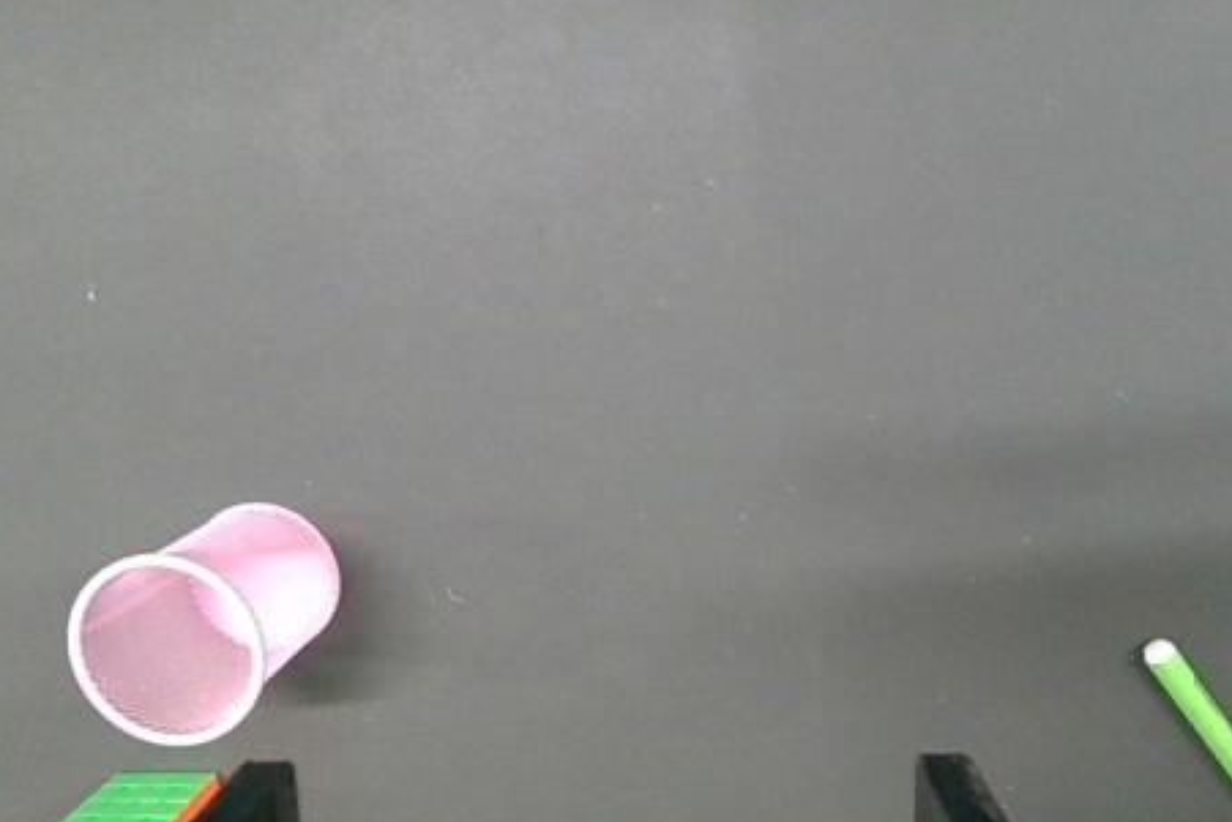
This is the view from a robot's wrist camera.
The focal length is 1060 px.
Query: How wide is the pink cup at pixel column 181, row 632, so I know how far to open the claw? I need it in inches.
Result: 3.2 in.
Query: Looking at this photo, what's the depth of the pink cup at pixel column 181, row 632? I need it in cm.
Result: 52.1 cm.
